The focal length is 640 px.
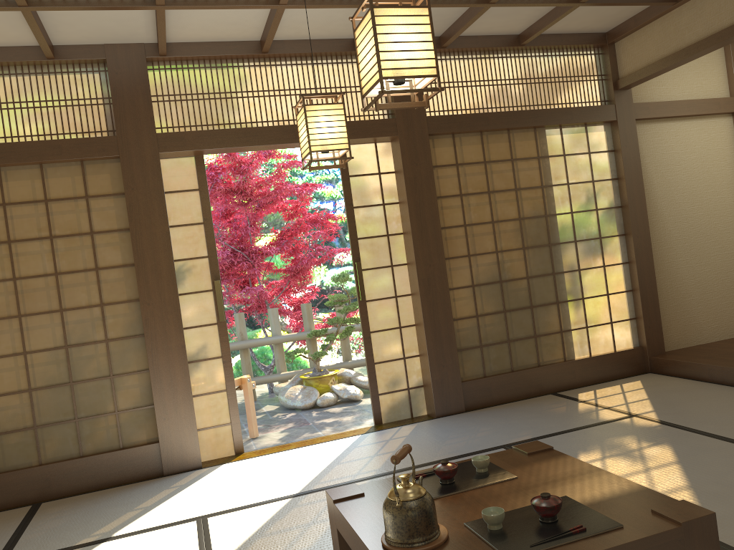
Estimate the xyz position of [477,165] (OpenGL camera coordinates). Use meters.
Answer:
(0.91, 0.90, -5.24)

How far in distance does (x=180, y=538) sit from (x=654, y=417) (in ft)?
9.92

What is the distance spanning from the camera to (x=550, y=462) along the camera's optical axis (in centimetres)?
260

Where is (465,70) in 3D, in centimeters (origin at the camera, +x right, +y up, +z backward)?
(81, 168, -523)

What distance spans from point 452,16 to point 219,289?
265 cm

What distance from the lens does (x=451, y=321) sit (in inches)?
198

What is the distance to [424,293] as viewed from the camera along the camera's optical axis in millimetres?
4969

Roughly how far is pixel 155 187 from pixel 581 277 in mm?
3553

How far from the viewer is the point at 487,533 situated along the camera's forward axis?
2.02 meters

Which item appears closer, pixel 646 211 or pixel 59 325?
pixel 59 325

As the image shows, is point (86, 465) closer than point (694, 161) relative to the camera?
Yes

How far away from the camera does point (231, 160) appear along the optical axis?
22.6 feet

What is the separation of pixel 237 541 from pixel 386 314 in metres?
2.36

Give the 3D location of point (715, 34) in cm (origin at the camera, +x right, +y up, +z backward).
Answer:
(248, 171, -453)

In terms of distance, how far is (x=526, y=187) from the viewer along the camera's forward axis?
5.36 m

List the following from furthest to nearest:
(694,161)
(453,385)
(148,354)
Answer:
(694,161) → (453,385) → (148,354)

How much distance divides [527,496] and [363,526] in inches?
23.6

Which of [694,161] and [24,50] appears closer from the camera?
[24,50]

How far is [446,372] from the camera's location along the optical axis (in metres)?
5.00

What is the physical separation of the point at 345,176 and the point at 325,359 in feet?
21.9

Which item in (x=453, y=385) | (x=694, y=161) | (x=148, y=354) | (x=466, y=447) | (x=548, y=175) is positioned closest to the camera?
(x=466, y=447)

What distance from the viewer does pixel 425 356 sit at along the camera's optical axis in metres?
5.02

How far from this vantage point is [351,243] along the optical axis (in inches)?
197
